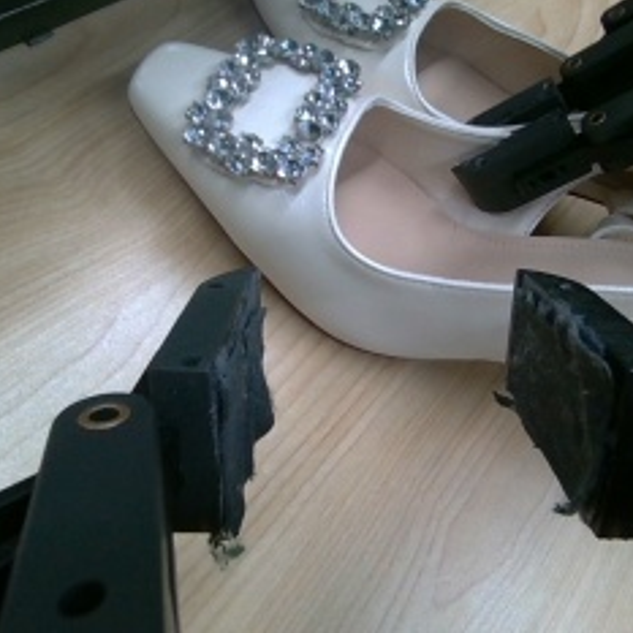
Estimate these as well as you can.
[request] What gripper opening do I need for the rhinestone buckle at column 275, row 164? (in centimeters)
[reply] roughly 3.9cm
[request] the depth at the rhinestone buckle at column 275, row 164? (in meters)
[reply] roughly 0.168m
